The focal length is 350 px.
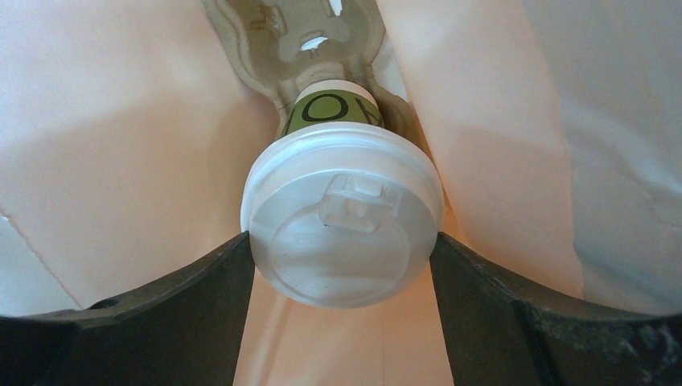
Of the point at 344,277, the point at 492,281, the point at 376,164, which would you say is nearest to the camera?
the point at 492,281

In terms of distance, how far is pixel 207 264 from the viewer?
0.105m

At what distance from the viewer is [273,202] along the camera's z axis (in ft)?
0.420

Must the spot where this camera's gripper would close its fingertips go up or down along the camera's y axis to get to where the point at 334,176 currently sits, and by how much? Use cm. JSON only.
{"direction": "up", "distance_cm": 2.5}

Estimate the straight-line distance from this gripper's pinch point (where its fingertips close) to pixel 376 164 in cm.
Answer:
4.2

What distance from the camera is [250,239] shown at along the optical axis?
0.452ft

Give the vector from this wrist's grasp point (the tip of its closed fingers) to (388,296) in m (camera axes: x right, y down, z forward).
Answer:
(0.020, 0.025, 0.003)

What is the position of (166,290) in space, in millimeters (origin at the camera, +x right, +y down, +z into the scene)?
(-44, 23, 85)

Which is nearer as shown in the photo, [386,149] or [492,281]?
[492,281]

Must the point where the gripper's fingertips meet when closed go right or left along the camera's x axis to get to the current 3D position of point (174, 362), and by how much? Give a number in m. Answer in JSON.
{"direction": "left", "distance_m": 0.037}

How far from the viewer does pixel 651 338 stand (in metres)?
0.044

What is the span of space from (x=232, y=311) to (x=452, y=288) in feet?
0.243

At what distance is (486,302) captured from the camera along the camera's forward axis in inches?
3.50

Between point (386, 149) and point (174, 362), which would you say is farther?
point (386, 149)

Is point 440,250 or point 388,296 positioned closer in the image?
point 440,250

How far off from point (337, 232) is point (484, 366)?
0.216ft

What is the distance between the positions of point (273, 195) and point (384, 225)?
0.140 feet

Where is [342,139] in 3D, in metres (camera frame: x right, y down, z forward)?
(-0.001, -0.021, 0.125)

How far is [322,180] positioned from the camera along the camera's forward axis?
122 millimetres

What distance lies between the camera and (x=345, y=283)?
0.148 m

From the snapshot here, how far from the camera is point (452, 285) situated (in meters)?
0.116

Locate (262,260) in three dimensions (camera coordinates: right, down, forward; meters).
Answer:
(-0.033, 0.026, 0.142)

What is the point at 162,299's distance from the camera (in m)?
0.078

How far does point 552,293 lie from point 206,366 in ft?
0.302

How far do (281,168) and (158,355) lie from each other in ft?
0.240

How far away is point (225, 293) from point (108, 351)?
0.173 ft

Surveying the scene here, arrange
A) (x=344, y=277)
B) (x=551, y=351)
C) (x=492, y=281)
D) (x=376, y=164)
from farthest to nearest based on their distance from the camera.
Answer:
1. (x=344, y=277)
2. (x=376, y=164)
3. (x=492, y=281)
4. (x=551, y=351)
